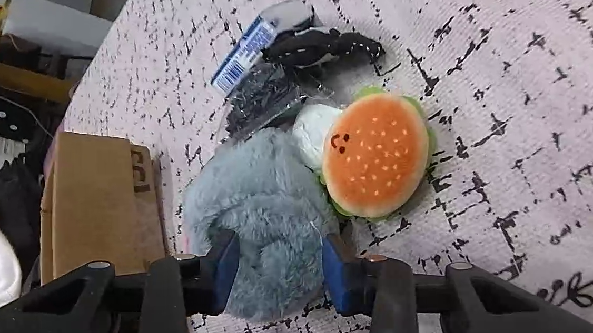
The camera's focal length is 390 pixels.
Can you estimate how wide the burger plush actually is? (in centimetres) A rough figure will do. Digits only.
5

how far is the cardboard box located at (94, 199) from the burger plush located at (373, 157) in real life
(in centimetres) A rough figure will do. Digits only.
24

